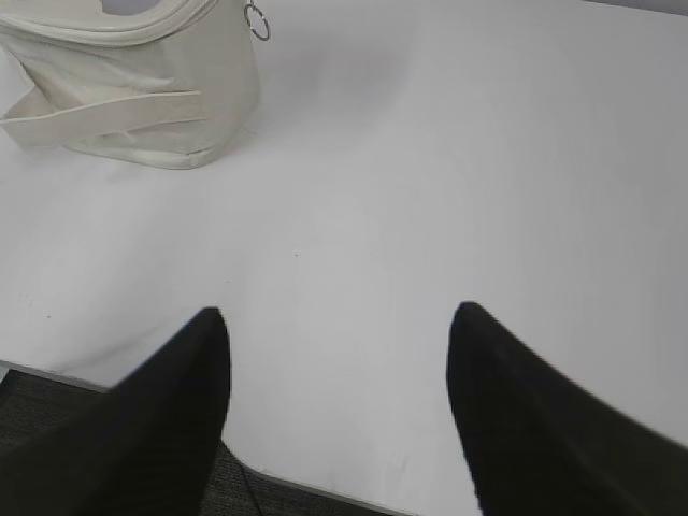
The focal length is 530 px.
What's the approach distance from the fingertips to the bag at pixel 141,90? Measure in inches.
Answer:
11.8 inches.
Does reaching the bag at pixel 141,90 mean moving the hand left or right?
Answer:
Left.
